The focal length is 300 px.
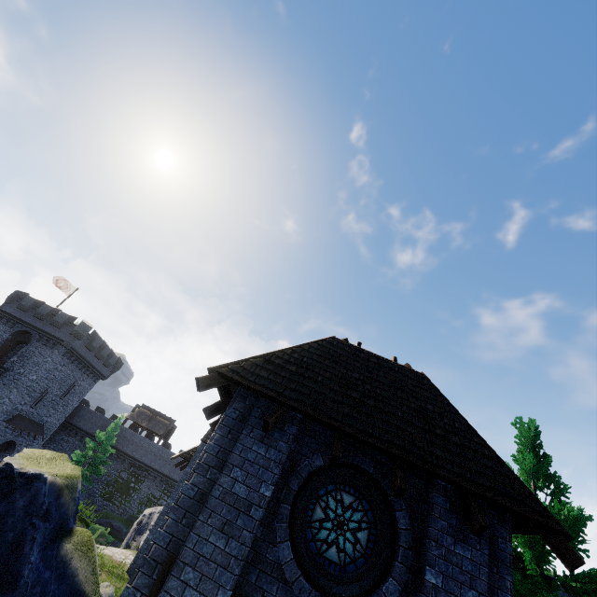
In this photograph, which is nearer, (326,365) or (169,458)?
(326,365)

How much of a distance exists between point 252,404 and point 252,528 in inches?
84.4

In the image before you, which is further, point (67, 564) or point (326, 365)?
point (326, 365)

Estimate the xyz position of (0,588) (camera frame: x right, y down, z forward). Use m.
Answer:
(-4.39, 4.27, 4.40)

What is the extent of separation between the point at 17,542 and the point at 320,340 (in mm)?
7120

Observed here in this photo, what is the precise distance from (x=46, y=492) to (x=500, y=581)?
25.9 ft

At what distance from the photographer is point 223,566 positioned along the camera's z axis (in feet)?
15.5

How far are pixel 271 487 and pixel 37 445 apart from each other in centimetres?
4565

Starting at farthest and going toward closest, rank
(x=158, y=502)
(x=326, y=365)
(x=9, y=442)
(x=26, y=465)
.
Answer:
(x=158, y=502)
(x=9, y=442)
(x=326, y=365)
(x=26, y=465)

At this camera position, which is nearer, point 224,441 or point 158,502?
point 224,441

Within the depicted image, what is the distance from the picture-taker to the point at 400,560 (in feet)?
17.1

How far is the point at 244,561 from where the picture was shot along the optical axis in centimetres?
503

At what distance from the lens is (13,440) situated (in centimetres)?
3247

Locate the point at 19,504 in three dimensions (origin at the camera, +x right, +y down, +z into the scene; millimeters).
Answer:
(-4654, 3426, 4973)

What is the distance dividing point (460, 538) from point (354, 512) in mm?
1858

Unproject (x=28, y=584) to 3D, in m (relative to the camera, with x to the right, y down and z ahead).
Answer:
(-3.98, 4.22, 4.40)

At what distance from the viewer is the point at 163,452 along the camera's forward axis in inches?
1603

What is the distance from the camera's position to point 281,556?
508 centimetres

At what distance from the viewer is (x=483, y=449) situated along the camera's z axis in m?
6.64

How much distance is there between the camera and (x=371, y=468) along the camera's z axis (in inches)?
237

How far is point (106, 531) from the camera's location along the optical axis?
30.1 meters

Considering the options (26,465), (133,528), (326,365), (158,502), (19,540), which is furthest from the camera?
(158,502)

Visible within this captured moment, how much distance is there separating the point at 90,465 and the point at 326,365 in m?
38.2
